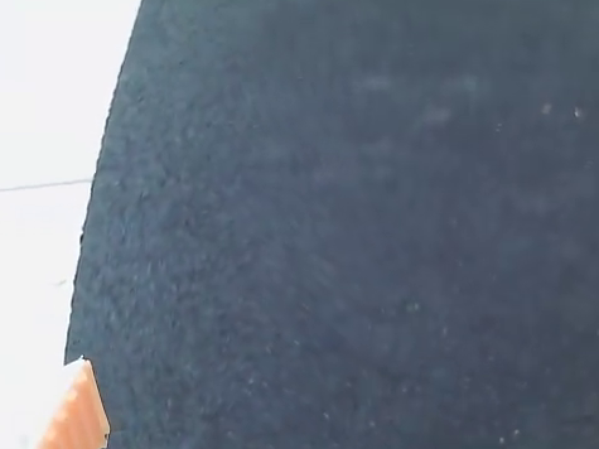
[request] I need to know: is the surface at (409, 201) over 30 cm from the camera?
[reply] Yep
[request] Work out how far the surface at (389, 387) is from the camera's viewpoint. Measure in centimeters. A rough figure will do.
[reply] 34 cm
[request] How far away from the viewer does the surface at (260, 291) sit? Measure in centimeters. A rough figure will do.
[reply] 38 cm
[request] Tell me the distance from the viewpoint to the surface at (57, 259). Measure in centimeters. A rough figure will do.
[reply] 41 cm
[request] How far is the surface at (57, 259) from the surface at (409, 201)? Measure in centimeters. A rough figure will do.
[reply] 22 cm
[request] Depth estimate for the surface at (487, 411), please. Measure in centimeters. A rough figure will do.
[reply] 33 cm
